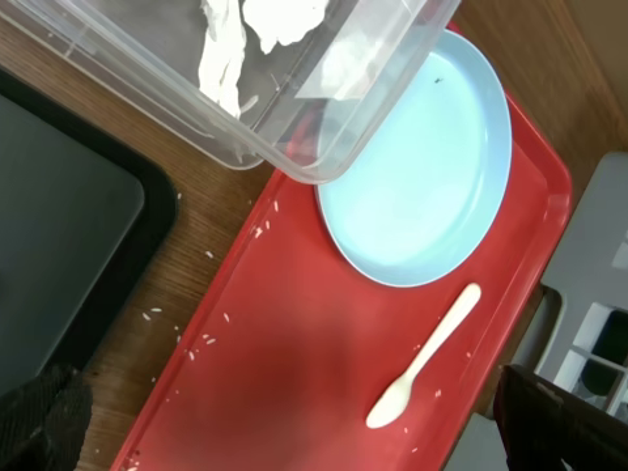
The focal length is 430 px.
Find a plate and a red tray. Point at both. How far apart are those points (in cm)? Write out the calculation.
Plate: pixel (410, 207), depth: about 33.1 cm
Red tray: pixel (261, 401), depth: about 30.7 cm
Offset in the image plane: about 18.2 cm
Depth offset = 33.1 - 30.7 = 2.4 cm
Total distance = sqrt(offset in the image plane^2 + depth offset^2) = sqrt(18.2^2 + 2.4^2) = 18.4 cm
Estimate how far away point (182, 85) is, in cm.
14.6
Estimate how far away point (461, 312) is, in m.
0.38
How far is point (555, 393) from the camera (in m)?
0.08
